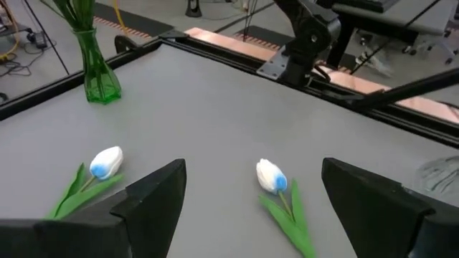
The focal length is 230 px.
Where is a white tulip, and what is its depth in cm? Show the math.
Position in the image: (271, 178)
Edges: (257, 164), (283, 190)
Span in pixels = sqrt((283 - 257)**2 + (190 - 164)**2) = 37 px
Actual span ~ 4.9 cm
Depth = focal length * actual span / span in pixels = 230 * 4.9 / 37 = 30.5 cm
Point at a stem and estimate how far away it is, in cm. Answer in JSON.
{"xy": [281, 194], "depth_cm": 30.0}
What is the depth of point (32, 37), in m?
2.391
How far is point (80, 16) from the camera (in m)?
0.338
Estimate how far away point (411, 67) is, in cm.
271.2
